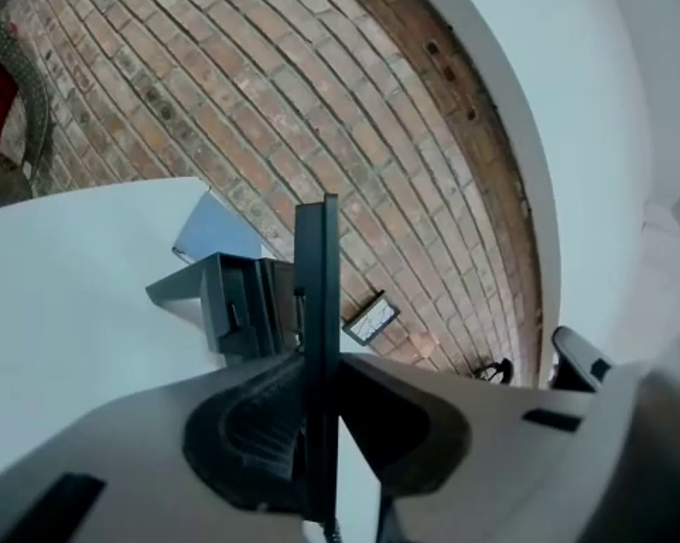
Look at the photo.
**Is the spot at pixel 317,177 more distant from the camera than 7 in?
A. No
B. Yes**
B.

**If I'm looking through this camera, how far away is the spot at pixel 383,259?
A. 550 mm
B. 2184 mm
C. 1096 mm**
A.

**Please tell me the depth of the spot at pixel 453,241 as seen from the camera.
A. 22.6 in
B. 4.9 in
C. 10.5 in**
A.

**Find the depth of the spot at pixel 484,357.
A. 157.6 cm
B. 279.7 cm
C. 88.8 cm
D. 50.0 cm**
C.

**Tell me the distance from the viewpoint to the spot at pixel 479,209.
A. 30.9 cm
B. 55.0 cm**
B.

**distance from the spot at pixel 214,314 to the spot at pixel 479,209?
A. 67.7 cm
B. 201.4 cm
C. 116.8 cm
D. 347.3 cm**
A.

